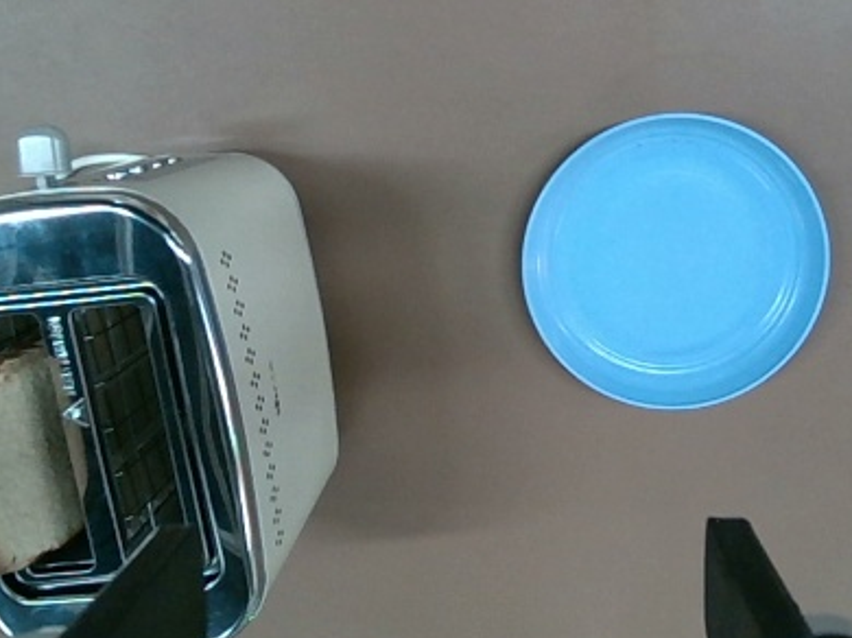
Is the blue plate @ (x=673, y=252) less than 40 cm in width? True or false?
true

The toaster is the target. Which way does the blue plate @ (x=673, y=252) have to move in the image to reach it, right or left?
left

